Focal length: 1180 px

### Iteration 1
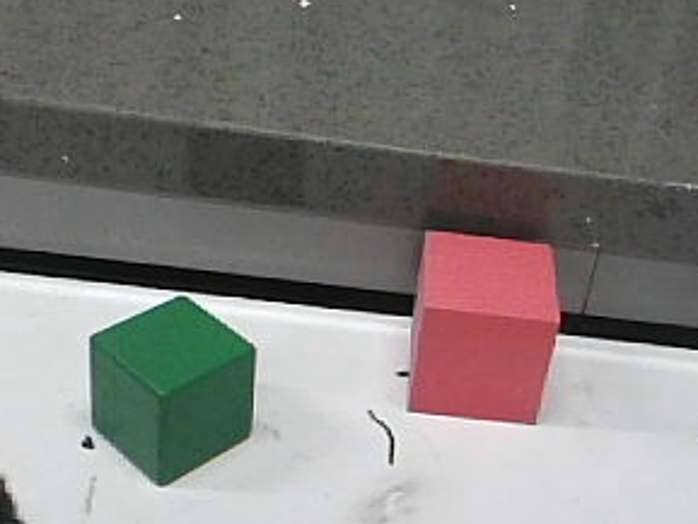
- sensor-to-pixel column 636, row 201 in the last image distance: 54 centimeters

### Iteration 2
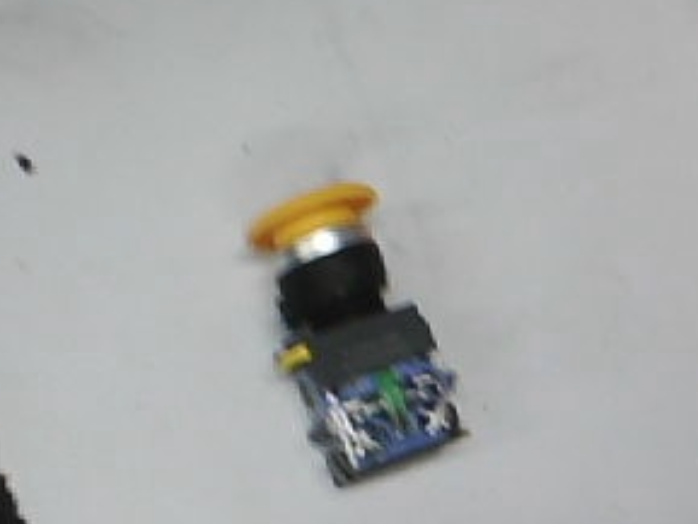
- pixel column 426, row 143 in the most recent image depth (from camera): 36 centimeters
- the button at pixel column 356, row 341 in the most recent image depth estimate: 31 centimeters
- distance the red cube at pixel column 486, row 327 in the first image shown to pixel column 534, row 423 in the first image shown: 6 centimeters
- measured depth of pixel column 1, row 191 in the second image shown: 33 centimeters
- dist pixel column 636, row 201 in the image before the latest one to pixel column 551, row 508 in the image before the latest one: 15 centimeters
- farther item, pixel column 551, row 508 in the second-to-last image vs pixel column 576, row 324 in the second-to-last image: pixel column 576, row 324 in the second-to-last image
